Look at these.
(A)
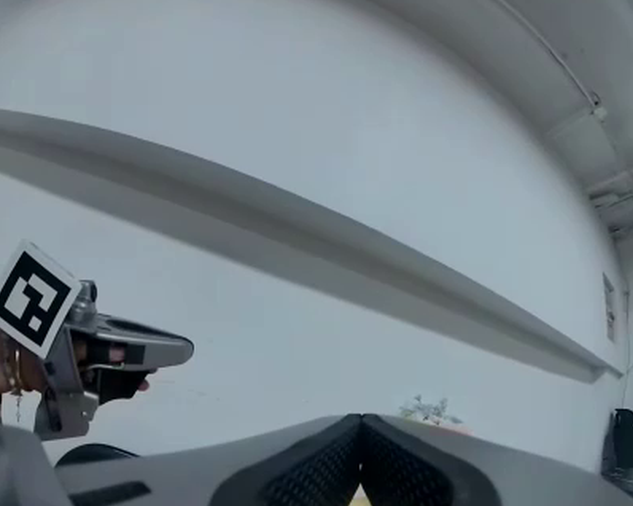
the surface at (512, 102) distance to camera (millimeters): 1335
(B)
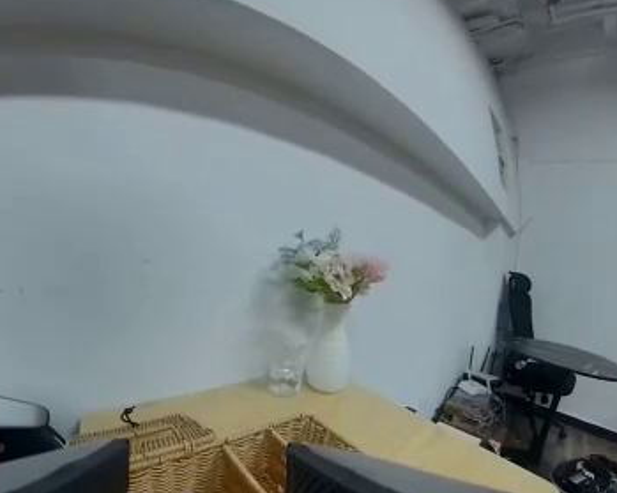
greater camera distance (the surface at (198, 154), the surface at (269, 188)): surface at (269, 188)
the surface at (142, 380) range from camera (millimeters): 385
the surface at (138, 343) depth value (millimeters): 390
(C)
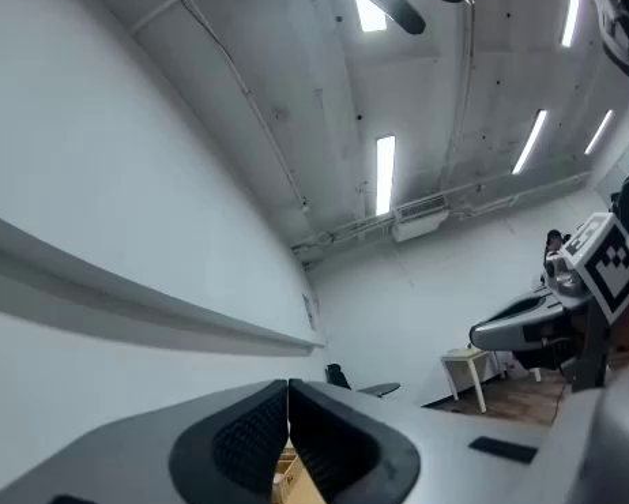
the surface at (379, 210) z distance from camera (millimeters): 2904
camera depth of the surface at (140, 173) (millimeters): 646
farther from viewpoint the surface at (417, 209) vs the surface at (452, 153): surface at (417, 209)
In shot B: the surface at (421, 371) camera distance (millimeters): 1293
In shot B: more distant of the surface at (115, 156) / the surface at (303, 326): surface at (303, 326)
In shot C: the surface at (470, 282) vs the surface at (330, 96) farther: surface at (470, 282)
